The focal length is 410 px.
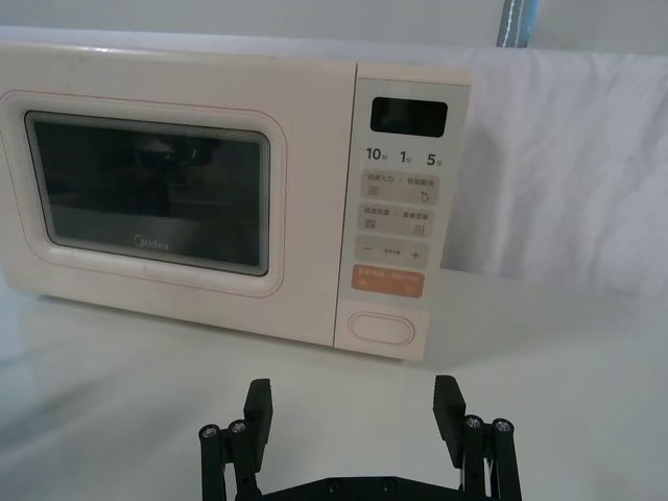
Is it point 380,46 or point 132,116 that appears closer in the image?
point 132,116

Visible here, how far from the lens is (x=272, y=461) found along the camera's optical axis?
10.84 inches

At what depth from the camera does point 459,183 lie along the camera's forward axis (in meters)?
0.631

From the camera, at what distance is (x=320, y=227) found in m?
0.335

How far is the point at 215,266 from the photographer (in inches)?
14.79

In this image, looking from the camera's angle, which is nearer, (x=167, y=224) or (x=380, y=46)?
(x=167, y=224)

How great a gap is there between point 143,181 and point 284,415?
0.756 ft

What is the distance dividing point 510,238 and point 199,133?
1.645 ft

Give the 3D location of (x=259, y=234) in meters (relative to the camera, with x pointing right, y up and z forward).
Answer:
(-0.063, 0.016, 0.354)

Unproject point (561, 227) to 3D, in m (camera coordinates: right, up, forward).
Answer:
(0.346, 0.040, 0.620)

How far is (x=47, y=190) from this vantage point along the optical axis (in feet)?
1.232

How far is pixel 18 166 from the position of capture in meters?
0.365

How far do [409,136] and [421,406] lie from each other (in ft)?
0.699

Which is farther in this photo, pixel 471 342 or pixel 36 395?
pixel 471 342

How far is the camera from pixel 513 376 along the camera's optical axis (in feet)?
1.241

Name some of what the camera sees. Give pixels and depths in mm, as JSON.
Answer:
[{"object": "button", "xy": [381, 329], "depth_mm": 357}]

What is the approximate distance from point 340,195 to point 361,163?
0.030 metres

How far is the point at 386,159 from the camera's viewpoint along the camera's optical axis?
304mm
